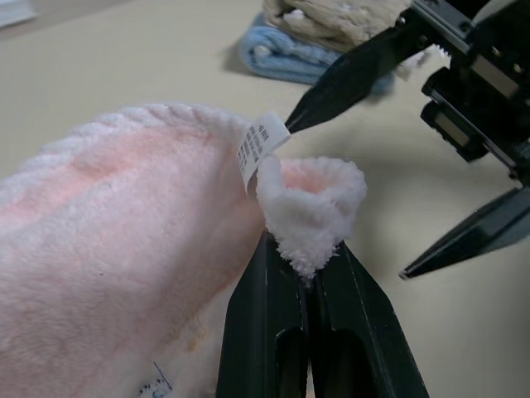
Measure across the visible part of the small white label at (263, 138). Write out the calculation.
Physical size ≈ 1.9 cm
Endpoints: (239, 166), (280, 119)
Size in pixels = sqrt((280 - 239)^2 + (166 - 119)^2) = 62 px
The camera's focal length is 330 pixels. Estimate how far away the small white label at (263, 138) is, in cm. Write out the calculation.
Distance = focal length * physical size / size in pixels = 330 * 1.9 / 62 = 10.1 cm
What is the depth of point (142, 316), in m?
0.108
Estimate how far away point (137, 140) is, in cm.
12.6
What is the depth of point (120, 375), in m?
0.101
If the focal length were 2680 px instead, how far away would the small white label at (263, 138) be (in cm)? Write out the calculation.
Distance = focal length * physical size / size in pixels = 2680 * 1.9 / 62 = 82.1 cm
